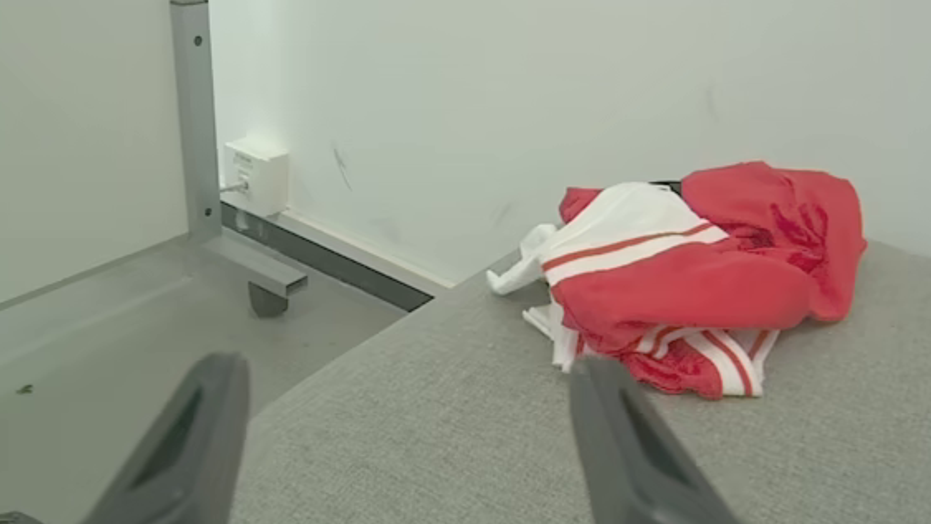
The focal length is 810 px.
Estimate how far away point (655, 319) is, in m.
0.331
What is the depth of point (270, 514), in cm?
29.4
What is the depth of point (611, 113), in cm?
76.5
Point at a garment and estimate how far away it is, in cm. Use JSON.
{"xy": [683, 273], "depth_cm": 34.8}
